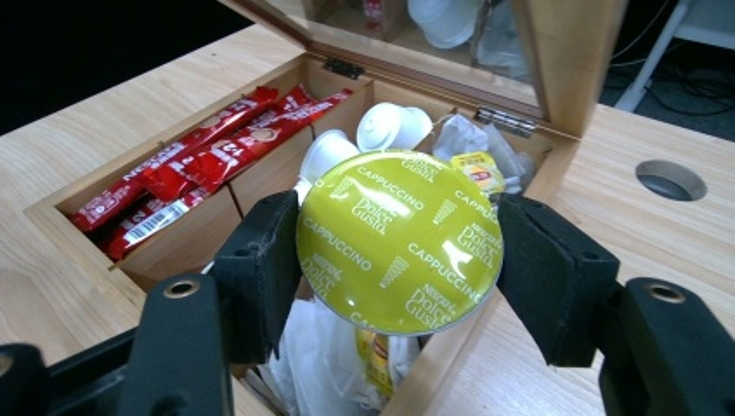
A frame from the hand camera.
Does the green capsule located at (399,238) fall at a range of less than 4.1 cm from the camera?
no
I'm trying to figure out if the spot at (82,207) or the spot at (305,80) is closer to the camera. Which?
spot at (82,207)
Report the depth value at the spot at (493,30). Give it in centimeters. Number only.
23.0
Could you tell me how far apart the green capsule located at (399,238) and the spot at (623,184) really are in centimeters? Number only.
29.9
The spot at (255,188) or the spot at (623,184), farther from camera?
spot at (623,184)
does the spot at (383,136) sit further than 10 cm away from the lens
yes
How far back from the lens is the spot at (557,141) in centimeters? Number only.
22.5
